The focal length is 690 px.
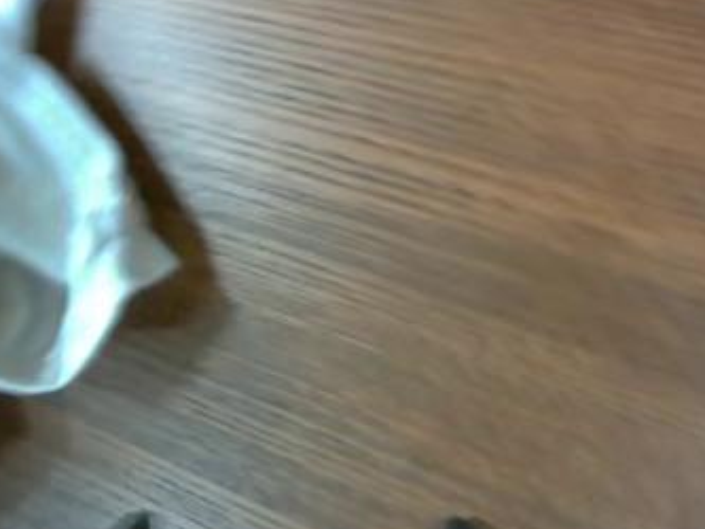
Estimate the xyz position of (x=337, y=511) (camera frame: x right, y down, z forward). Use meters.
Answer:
(-0.004, 0.060, 0.165)

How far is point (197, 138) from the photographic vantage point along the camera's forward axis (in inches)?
7.02

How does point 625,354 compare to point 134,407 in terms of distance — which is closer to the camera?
point 625,354

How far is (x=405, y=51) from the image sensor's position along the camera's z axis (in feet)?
0.54

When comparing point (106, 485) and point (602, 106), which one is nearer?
point (602, 106)

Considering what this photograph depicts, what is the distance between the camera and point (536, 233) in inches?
6.12

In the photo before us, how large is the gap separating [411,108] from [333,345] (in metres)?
0.06

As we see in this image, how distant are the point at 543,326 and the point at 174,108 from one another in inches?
4.24

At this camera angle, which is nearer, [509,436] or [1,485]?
[509,436]

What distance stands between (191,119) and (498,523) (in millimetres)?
125

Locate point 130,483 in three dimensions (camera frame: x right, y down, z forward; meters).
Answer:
(-0.060, 0.060, 0.181)

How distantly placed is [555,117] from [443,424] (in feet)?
0.24

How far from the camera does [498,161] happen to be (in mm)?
158

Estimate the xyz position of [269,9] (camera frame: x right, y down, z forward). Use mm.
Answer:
(-21, -64, 174)

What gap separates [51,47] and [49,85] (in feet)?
0.09

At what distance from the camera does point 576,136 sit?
0.15 metres

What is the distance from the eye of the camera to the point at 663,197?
0.15m

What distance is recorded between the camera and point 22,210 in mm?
173

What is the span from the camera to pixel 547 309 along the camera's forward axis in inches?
6.08

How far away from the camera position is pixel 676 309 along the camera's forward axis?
148mm

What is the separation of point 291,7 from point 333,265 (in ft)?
0.21
